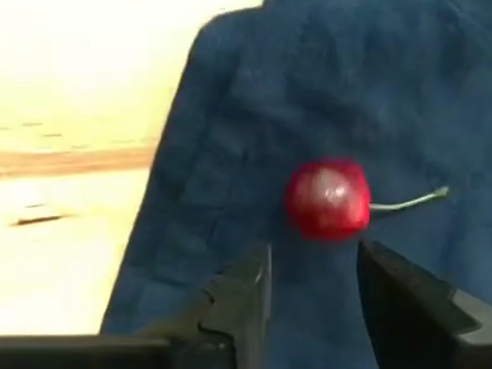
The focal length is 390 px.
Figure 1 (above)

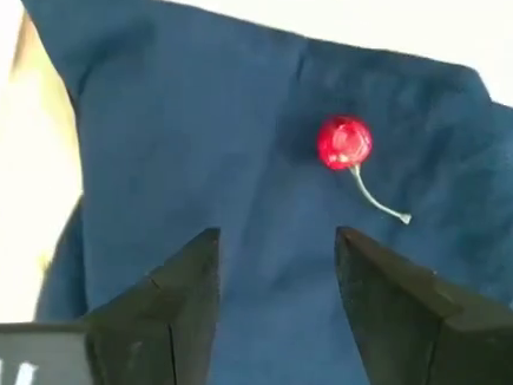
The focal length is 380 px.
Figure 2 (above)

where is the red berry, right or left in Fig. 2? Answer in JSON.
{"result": "right"}
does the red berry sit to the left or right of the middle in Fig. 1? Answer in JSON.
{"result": "right"}
